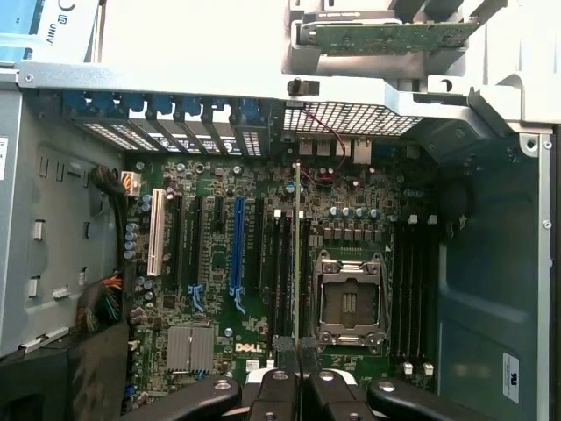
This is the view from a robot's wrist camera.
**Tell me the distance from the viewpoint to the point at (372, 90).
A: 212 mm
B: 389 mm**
A: 212 mm

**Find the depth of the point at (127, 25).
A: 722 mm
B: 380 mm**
B: 380 mm

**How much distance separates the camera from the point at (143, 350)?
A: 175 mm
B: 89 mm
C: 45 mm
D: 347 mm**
D: 347 mm

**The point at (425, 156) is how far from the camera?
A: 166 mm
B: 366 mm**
B: 366 mm

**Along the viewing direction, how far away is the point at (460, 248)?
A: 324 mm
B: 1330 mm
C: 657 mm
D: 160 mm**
A: 324 mm

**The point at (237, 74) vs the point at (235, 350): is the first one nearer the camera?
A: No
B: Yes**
B: Yes

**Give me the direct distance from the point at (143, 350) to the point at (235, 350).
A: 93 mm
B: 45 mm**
A: 93 mm

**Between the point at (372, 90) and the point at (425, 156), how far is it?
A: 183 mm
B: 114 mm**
A: 183 mm

